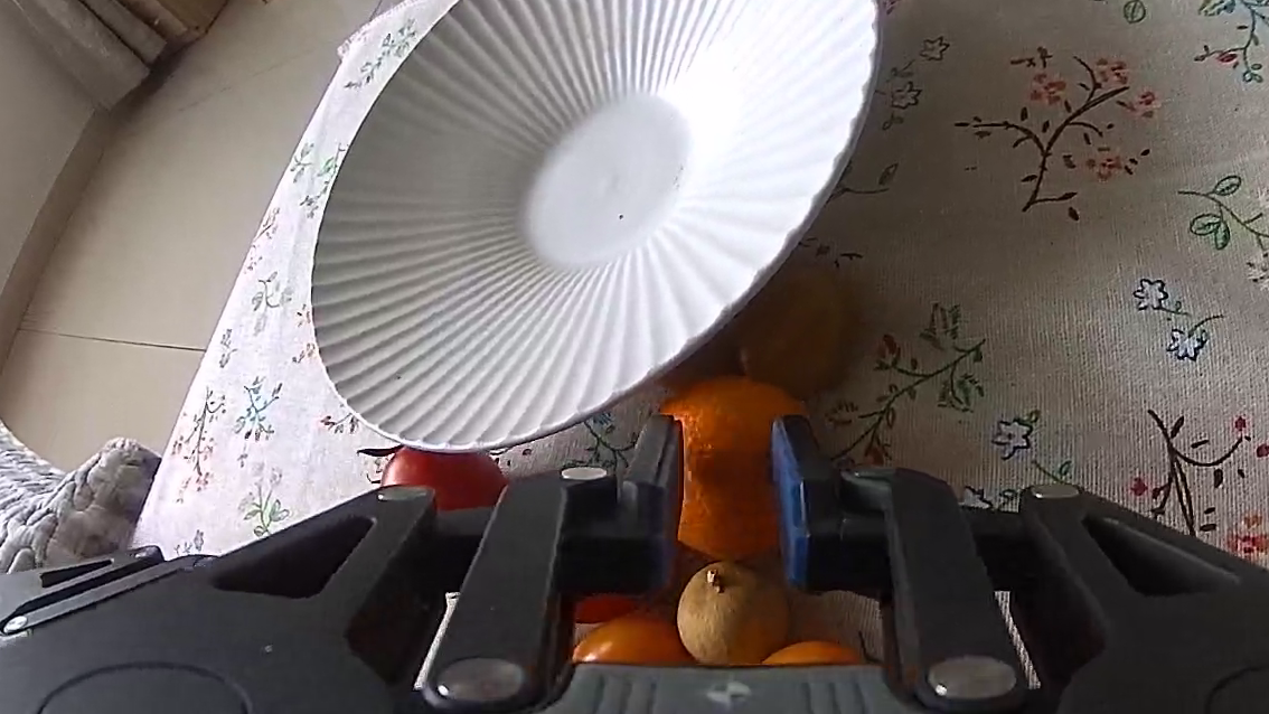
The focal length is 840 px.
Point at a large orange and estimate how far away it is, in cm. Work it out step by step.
Position in the image: (729, 413)
Opposite edges: (732, 377), (732, 559)
Span in the image = 559 - 377 = 182 px
Physical span: about 4.0 cm
Distance from the camera = focal length * physical span / span in the image = 840 * 4.0 / 182 = 18.5 cm
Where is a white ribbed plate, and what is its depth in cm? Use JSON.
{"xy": [604, 146], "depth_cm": 28.0}
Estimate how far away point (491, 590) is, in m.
0.07
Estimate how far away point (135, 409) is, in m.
1.03
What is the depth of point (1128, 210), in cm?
18.8
